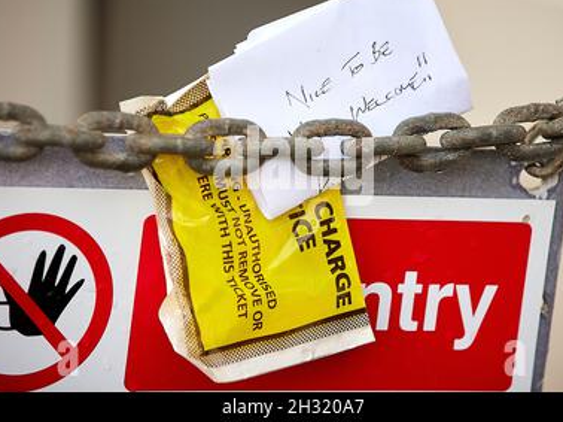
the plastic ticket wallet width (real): 11.7 cm
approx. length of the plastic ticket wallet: 16.5 cm
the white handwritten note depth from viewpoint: 63.9 cm
